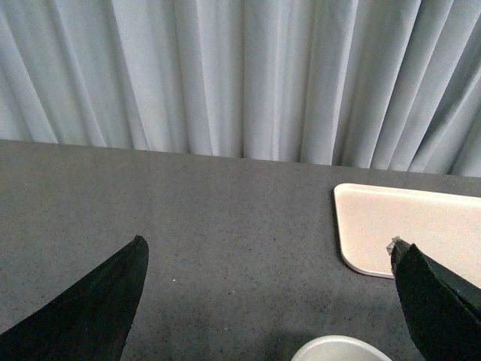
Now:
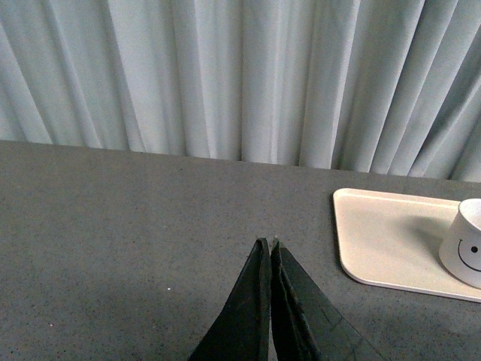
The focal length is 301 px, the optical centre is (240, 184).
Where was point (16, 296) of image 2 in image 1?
[26, 288]
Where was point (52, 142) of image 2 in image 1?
[57, 141]
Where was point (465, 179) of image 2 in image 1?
[465, 174]
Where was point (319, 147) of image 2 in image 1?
[319, 144]
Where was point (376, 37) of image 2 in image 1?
[375, 34]
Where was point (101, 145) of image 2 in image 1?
[105, 144]
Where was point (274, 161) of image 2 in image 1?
[276, 158]
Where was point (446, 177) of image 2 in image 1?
[446, 172]
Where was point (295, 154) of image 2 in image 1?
[297, 151]
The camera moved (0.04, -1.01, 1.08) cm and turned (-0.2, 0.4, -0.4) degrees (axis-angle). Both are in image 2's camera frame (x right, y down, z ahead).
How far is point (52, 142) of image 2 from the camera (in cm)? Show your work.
In image 1: (57, 141)
Lens distortion: small
With the camera's turn undone = (57, 141) rotated by (0.2, -0.4, 0.4) degrees = (54, 138)
Shift in y = 138 - 142 = -4 px, too small to triangulate
Estimated depth: about 78.9 cm
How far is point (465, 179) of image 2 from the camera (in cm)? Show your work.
In image 1: (465, 174)
Lens distortion: small
With the camera's turn undone = (465, 174) rotated by (0.2, -0.4, 0.4) degrees = (462, 175)
Shift in y = 175 - 179 = -4 px, too small to triangulate
Estimated depth: about 65.2 cm
